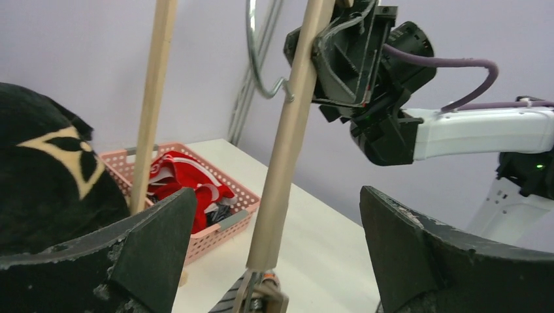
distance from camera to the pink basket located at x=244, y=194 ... 25.4 in
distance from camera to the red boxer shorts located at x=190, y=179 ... 23.8 in
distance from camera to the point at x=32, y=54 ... 20.8 in
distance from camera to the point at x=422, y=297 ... 3.3 in
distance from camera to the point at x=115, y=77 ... 26.1 in
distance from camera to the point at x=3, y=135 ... 14.1 in
